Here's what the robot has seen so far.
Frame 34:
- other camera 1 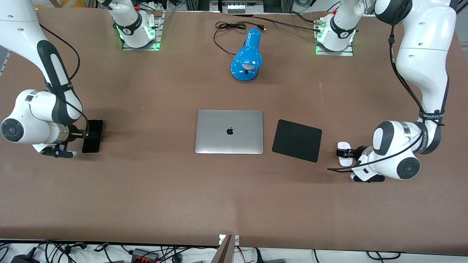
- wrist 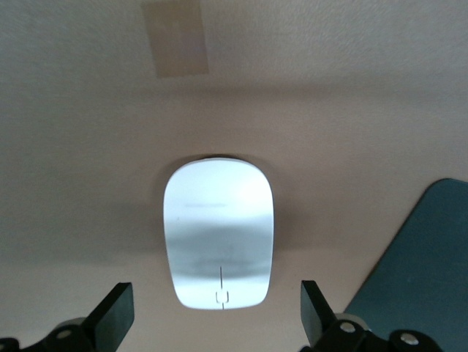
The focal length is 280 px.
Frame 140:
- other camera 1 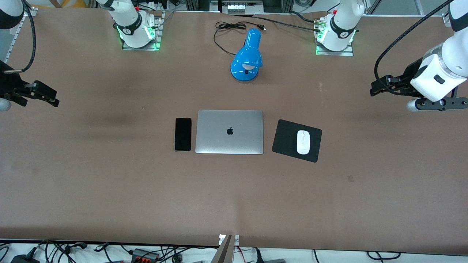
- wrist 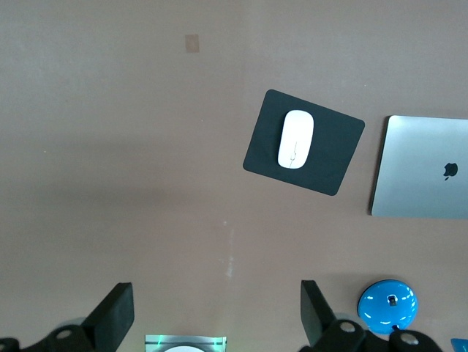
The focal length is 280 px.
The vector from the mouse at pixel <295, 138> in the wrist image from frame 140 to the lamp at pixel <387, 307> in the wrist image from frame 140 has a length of forty-five centimetres.
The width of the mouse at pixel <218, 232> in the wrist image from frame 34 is six centimetres.
